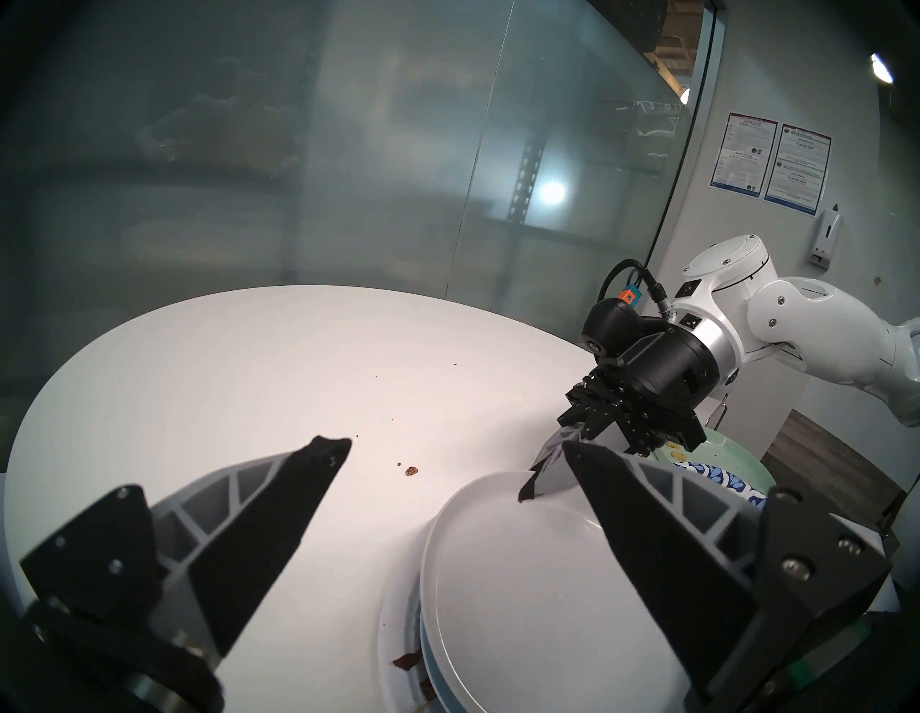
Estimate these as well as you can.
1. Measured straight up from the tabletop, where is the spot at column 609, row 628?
1.9 centimeters
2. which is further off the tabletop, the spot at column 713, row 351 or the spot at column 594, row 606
the spot at column 713, row 351
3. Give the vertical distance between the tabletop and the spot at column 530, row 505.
4.6 centimeters
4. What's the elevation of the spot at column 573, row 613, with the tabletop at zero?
2.0 centimeters
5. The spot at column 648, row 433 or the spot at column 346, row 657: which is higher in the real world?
the spot at column 648, row 433
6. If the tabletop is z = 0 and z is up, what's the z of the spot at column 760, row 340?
20.9 centimeters
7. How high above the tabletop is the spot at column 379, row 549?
0.0 centimeters
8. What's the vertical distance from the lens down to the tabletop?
23.9 centimeters
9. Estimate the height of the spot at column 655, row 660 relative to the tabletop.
1.9 centimeters
